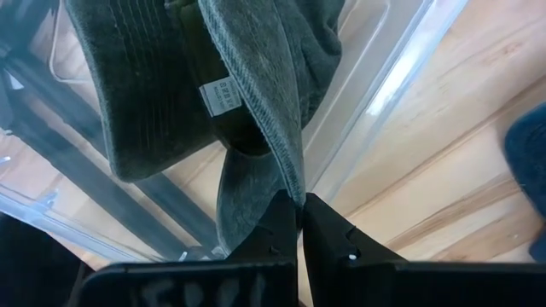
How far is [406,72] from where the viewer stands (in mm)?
243

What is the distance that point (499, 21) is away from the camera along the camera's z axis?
8.71 inches

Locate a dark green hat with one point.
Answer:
(171,94)

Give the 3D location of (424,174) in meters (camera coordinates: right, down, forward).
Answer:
(0.149, 0.018, 0.274)

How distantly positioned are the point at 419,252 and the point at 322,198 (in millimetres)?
128

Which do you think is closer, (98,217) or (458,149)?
(458,149)

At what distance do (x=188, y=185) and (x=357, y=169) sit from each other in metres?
0.184

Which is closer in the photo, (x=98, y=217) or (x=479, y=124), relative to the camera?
(x=479, y=124)

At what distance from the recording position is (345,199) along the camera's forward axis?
294 mm

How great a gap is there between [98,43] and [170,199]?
228 millimetres

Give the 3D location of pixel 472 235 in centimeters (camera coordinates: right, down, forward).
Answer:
(21.0, 8.5, 29.2)

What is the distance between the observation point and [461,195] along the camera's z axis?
27.7 cm

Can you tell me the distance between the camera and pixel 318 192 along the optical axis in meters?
0.295

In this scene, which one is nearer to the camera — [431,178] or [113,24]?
[113,24]

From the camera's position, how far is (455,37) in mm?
229

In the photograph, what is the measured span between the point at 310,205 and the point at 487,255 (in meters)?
0.316

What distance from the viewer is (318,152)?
0.278m

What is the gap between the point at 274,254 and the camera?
6.1 centimetres
